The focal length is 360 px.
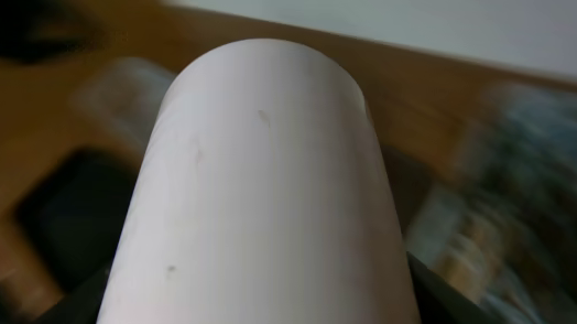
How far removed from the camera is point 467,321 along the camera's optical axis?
2.76 inches

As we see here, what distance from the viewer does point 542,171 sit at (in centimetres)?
43.3

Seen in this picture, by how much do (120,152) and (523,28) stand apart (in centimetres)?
69.1

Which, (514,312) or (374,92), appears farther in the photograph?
(374,92)

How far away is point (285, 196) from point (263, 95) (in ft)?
0.089

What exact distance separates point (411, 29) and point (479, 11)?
0.111m

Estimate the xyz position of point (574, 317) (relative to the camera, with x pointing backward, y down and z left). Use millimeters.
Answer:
(-351, 143, -263)

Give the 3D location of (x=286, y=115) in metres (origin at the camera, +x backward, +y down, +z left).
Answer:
(-0.082, -0.011, 0.000)

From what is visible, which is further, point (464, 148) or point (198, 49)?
point (198, 49)

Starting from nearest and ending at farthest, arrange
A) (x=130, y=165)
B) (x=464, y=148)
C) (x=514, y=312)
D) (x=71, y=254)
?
(x=514, y=312) < (x=464, y=148) < (x=71, y=254) < (x=130, y=165)

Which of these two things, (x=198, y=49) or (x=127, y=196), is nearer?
(x=127, y=196)

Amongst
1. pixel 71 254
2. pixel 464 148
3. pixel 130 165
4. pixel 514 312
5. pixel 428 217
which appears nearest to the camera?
pixel 514 312

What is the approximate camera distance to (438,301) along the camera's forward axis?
76 mm

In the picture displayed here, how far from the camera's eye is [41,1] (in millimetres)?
224

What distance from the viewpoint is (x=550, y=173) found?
0.429 meters

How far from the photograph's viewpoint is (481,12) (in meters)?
0.528

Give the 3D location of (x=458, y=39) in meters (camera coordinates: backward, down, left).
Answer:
(-0.582, -0.198, -0.272)

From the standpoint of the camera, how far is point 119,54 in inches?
34.90

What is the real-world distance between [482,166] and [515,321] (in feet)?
0.583

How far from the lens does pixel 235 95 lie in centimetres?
8.5

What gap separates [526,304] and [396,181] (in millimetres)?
188

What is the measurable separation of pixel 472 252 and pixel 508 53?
33.4 cm

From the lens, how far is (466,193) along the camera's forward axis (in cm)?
44.3
